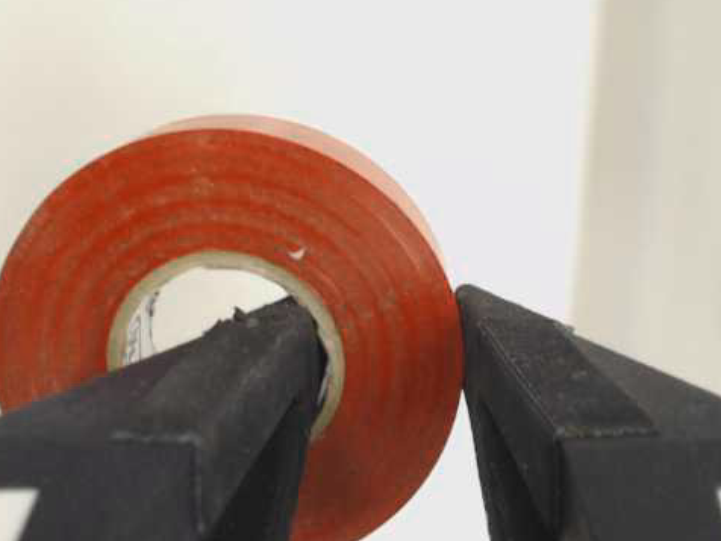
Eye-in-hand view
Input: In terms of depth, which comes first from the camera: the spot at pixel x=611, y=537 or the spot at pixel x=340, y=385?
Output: The spot at pixel x=611, y=537 is closer.
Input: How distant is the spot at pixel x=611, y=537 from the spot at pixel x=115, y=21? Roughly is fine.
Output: Just about 22 cm.
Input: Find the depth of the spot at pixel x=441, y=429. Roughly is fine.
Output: Roughly 15 cm from the viewpoint.
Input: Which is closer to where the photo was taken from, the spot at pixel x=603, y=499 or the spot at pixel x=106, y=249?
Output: The spot at pixel x=603, y=499 is closest.
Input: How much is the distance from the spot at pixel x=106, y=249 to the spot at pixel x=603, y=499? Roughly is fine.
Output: I get 9 cm.
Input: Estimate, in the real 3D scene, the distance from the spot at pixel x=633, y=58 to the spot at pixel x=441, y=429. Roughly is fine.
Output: 13 cm or so.
